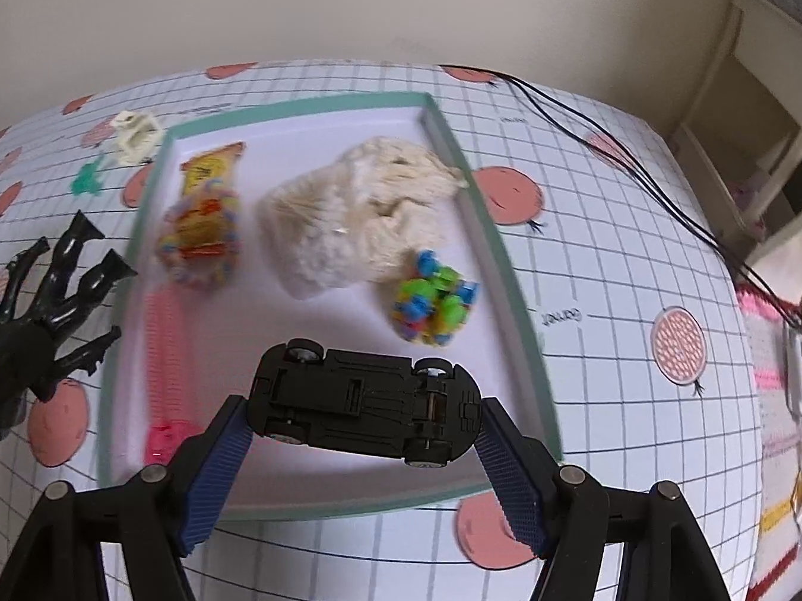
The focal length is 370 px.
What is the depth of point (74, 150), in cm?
31.6
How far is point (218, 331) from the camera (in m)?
0.201
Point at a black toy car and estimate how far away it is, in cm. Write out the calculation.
Location: (337, 399)
Opposite edges: (357, 452), (375, 355)
Apparent span = sqrt((375 - 357)**2 + (452 - 355)**2) = 99 px
Actual span ~ 3.1 cm
Distance from the camera = focal length * actual span / apparent span = 370 * 3.1 / 99 = 11.6 cm
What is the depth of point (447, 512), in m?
0.156
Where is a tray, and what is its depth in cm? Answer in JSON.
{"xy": [281, 482], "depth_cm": 16.3}
